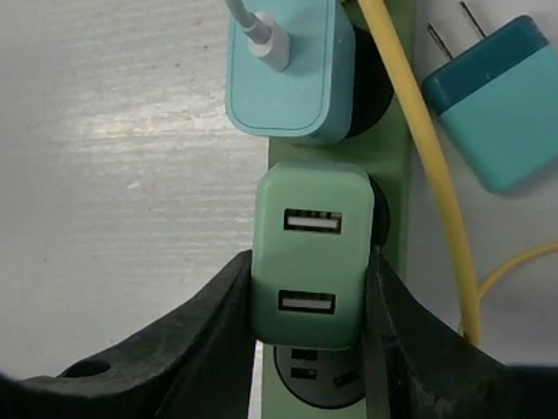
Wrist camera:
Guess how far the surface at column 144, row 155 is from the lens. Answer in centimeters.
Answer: 23.2
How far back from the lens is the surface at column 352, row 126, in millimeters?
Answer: 180
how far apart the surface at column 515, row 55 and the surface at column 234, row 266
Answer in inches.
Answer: 4.4
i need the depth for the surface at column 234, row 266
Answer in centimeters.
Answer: 13.0
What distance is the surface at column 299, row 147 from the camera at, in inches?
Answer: 7.4
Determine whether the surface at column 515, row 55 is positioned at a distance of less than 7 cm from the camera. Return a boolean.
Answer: false
